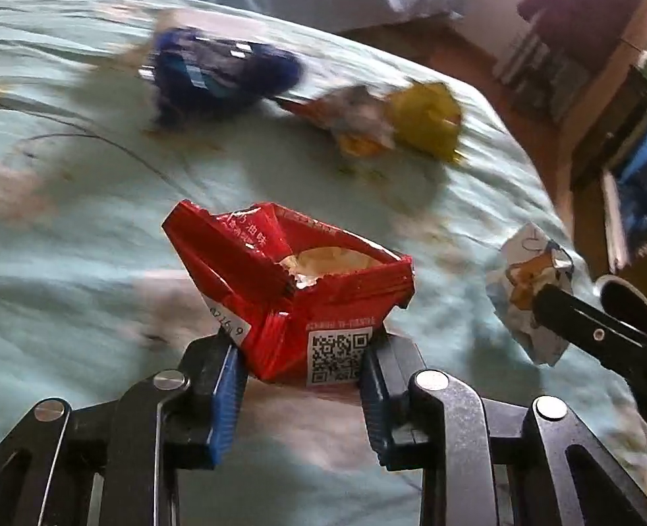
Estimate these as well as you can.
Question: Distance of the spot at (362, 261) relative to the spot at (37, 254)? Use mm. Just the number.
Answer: 126

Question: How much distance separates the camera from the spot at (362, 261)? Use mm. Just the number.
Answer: 116

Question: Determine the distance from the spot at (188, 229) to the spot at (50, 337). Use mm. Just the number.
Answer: 75

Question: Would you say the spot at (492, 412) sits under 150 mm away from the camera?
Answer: Yes

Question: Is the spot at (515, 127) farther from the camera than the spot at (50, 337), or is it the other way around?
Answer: spot at (515, 127)

